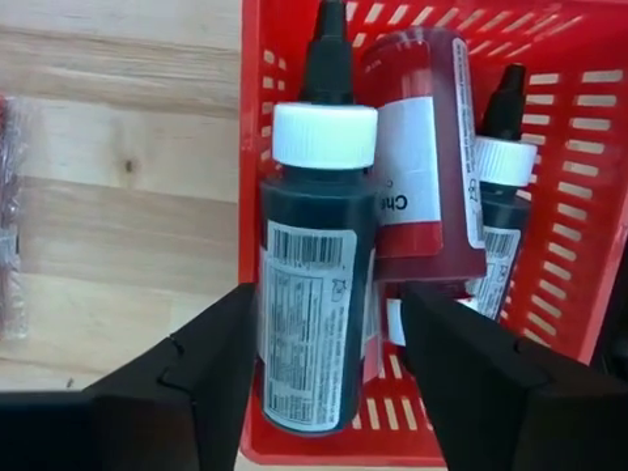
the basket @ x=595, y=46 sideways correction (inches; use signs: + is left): -3
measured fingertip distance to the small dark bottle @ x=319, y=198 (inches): 1
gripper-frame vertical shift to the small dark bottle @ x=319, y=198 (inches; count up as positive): 1
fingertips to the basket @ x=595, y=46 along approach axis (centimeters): 4
